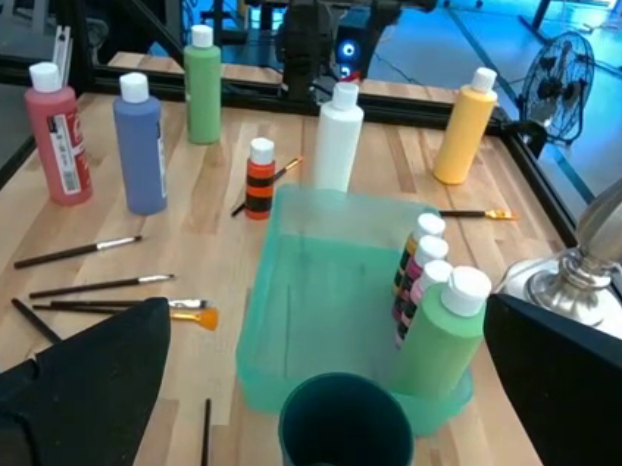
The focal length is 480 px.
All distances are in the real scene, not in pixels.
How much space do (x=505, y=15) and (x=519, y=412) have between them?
544.8 centimetres

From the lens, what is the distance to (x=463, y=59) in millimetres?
3579

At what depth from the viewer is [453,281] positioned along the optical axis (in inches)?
12.43

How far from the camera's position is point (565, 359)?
0.267 feet

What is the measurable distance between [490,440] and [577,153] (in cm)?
279.4

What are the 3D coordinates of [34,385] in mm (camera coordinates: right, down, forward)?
(-37, 21, 62)

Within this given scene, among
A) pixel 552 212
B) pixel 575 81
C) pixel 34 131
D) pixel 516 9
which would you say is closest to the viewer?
pixel 34 131

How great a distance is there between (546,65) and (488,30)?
6.720ft

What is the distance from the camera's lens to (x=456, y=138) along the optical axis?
2.206 ft

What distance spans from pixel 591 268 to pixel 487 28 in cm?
447.3

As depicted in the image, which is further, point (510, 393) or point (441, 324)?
point (441, 324)

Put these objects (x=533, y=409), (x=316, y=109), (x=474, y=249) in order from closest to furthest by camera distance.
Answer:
1. (x=533, y=409)
2. (x=474, y=249)
3. (x=316, y=109)

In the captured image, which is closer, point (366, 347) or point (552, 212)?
point (366, 347)

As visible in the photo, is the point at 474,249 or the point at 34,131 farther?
the point at 474,249

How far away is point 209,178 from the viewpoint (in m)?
0.65

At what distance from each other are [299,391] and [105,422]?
0.24m

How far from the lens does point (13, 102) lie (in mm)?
2449

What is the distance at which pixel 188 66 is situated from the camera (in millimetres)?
637

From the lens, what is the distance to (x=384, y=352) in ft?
1.53

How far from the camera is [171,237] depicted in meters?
0.55

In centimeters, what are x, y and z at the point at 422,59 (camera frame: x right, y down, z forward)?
(80.6, -125.5, 347.5)

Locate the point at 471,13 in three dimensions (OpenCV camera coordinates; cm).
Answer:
(154.2, -211.1, 463.4)

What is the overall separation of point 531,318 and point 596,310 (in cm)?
45.1
